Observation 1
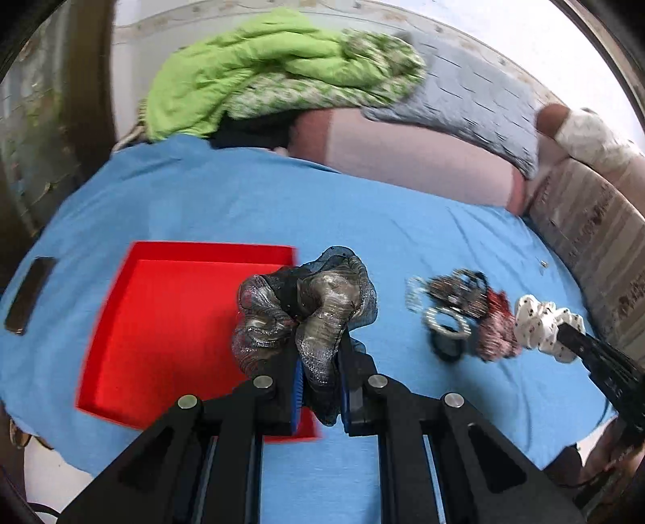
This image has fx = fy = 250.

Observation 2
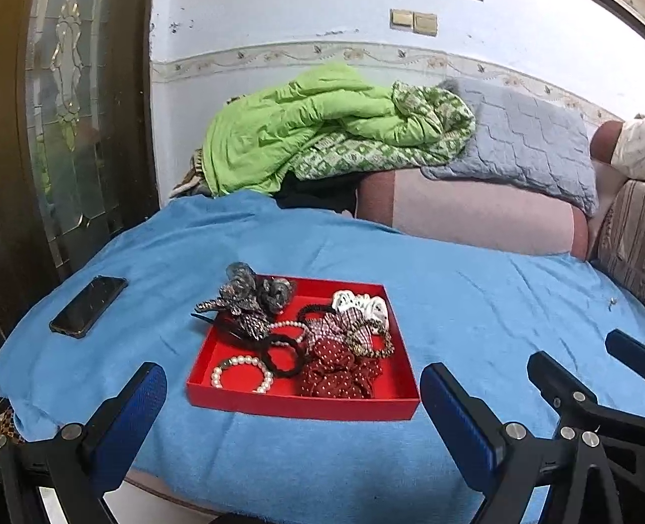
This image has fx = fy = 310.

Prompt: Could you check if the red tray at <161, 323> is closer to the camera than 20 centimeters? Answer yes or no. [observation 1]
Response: No.

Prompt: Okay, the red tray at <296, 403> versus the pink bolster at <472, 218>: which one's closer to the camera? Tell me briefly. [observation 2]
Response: The red tray is in front.

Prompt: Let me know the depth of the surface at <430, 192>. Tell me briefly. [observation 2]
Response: Maybe 80.0 centimeters.

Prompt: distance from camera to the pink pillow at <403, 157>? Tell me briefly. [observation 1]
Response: The camera is 60.0 centimeters from the pink pillow at <403, 157>.

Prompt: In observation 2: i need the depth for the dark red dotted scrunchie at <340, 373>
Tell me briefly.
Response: I'd estimate 30.1 centimeters.

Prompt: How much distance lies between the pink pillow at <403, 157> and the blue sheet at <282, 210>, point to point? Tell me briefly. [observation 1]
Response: Roughly 39.0 centimeters.

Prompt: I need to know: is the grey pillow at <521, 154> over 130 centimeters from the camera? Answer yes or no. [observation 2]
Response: No.

